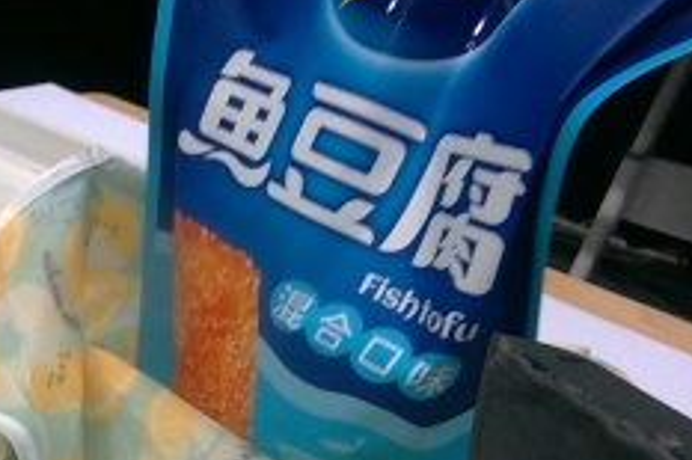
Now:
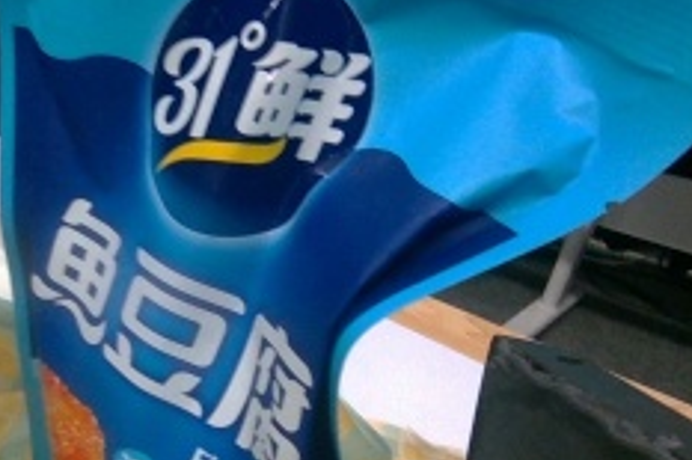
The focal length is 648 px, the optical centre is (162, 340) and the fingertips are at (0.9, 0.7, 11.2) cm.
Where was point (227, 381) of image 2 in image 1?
[403, 206]
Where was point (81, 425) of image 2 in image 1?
[230, 272]
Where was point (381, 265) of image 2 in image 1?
[614, 45]
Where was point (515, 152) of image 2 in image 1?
out of view
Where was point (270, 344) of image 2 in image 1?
[463, 156]
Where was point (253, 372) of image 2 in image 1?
[437, 190]
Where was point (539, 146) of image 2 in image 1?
out of view
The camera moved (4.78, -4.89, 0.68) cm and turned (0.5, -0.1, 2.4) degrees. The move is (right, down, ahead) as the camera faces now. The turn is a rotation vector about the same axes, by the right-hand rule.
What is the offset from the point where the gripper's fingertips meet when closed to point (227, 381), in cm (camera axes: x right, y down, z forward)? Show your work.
Match in image 1: (403, 206)
Lens distortion: small
Without the rotation = (403, 206) rotated by (-0.5, 0.1, -2.4) degrees = (398, 202)
Parallax in y = 202 − 381 = -179 px
Pixels from centre = 202 − 340 = -138 px
Depth = (focal length × move down − pixels from centre × move ahead) / parallax = (648 × (-4.89) − (-138) × 0.68) / (-179) = (-3168.72 − (-93.84)) / (-179) = -3074.88 / (-179) = 17.2 cm
Right of the camera = (x − centre x) × depth / focal length = (227 − 162) × 17.2 / 648 = 1.7 cm
Down from the camera = (y − centre y) × depth / focal length = (381 − 340) × 17.2 / 648 = 1.1 cm
From the fingertips = (right, down, depth) − fingertips = (1.7, 1.1, 17.2) − (0.9, 0.7, 11.2) = (0.8, 0.4, 6.0) cm
Between the fingers? no
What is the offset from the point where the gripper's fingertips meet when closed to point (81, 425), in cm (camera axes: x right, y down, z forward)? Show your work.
Match in image 1: (230, 272)
Lens distortion: small
Without the rotation = (230, 272) rotated by (-0.5, 0.1, -2.4) degrees = (228, 275)
Parallax in y = 275 − 425 = -150 px
Pixels from centre = 275 − 340 = -65 px
Depth = (focal length × move down − pixels from centre × move ahead) / parallax = (648 × (-4.89) − (-65) × 0.68) / (-150) = (-3168.72 − (-44.2)) / (-150) = -3124.52 / (-150) = 20.8 cm
Right of the camera = (x − centre x) × depth / focal length = (81 − 162) × 20.8 / 648 = -2.6 cm
Down from the camera = (y − centre y) × depth / focal length = (425 − 340) × 20.8 / 648 = 2.7 cm
From the fingertips = (right, down, depth) − fingertips = (-2.6, 2.7, 20.8) − (0.9, 0.7, 11.2) = (-3.5, 2.0, 9.6) cm
Between the fingers? no
